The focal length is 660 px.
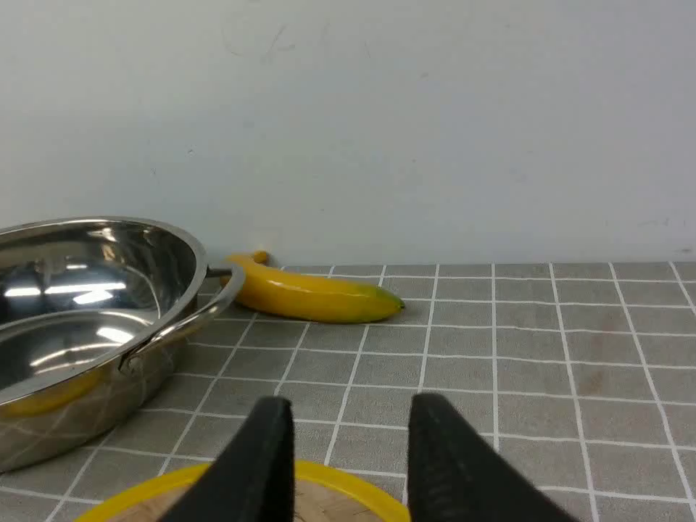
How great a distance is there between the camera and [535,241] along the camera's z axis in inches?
23.15

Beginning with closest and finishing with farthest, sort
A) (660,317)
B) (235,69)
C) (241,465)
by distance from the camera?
1. (241,465)
2. (660,317)
3. (235,69)

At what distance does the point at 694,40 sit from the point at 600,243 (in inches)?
6.81

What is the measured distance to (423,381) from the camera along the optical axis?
1.479ft

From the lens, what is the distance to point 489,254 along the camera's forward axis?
1.971 feet

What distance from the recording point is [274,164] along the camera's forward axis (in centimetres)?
58.8

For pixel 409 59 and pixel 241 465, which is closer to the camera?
pixel 241 465

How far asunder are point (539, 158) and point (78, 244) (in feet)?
1.29

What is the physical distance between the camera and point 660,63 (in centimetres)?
50.3

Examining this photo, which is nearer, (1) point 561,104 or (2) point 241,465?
(2) point 241,465

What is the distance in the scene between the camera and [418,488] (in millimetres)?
106

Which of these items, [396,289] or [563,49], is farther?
[396,289]

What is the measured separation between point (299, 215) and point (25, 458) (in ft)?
1.03

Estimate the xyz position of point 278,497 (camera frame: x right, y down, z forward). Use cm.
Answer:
(-1.0, 3.4, 9.3)

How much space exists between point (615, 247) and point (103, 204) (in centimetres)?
47.3

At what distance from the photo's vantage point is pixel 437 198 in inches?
22.85

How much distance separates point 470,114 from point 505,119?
1.12 inches

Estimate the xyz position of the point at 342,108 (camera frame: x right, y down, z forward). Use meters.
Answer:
(-0.005, -0.128, 0.554)

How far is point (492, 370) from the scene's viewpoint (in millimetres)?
455

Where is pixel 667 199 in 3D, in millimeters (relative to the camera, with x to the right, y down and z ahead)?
(262, -50, 554)

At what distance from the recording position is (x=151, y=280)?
542 mm

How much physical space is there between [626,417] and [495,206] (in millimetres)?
228

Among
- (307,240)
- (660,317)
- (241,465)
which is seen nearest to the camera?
(241,465)
